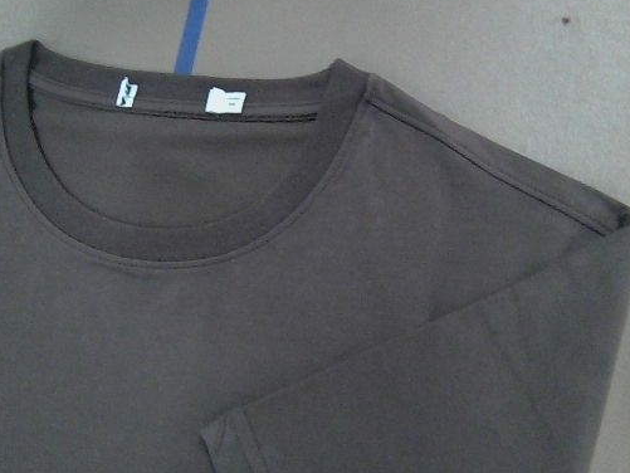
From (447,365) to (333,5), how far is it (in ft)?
0.615

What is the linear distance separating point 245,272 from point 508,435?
13.7 cm

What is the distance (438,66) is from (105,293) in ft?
0.650

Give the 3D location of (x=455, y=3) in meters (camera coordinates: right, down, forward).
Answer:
(0.070, -0.116, 0.294)

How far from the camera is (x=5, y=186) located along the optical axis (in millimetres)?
304

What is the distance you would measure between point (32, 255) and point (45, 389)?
6.8 centimetres

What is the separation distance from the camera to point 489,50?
0.286 metres

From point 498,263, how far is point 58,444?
0.221 meters

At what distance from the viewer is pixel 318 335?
266 millimetres

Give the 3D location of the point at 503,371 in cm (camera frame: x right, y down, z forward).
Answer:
(8.2, 5.9, 25.3)

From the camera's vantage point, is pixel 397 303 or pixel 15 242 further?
pixel 15 242

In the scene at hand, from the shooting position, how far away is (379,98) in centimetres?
28.7

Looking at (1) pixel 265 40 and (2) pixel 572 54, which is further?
(1) pixel 265 40

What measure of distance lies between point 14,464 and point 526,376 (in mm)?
240

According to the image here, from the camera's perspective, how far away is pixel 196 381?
0.268 meters

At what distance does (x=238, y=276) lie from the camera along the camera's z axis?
0.910 ft

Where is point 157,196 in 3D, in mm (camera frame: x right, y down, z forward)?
(-79, -20, 292)

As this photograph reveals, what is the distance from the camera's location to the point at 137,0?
31.8 cm

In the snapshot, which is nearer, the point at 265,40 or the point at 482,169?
the point at 482,169

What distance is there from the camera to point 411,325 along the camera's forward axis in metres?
0.261

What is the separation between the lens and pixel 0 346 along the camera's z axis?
0.284 m
